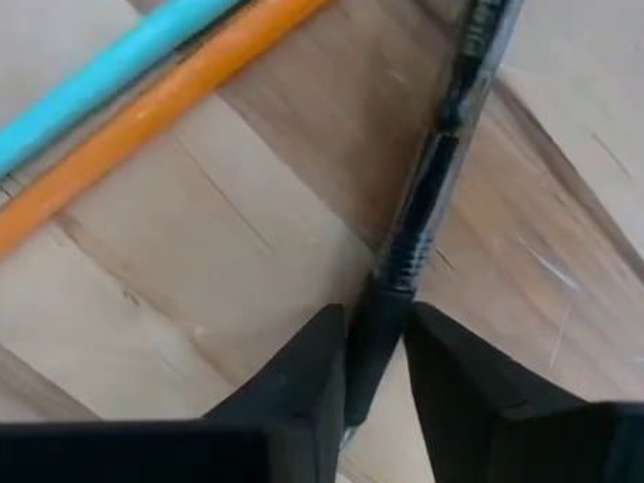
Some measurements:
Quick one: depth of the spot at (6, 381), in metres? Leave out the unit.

0.111

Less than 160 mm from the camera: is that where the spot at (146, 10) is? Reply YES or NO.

YES

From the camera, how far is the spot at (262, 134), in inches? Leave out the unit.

3.4

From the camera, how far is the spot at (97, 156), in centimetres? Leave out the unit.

8.7

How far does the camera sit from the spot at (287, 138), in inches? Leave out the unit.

3.4

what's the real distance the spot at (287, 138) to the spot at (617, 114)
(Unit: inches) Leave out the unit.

2.5

